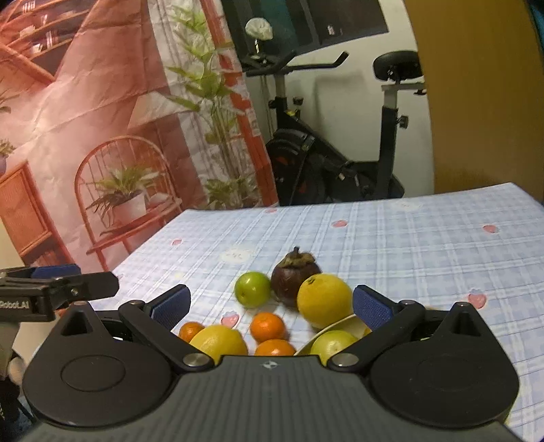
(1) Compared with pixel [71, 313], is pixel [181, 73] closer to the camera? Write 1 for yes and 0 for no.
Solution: 0
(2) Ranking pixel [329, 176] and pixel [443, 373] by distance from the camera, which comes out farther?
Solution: pixel [329, 176]
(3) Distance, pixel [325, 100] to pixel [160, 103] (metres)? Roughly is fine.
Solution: about 0.85 m
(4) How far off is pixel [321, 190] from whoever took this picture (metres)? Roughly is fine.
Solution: about 1.21 m
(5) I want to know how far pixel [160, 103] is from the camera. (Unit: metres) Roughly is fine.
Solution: about 0.85 m
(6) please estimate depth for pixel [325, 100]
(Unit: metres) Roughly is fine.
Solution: about 1.25 m
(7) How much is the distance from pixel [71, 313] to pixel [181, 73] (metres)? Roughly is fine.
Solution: about 1.07 m
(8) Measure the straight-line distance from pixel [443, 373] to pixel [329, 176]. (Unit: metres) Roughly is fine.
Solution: about 1.16 m
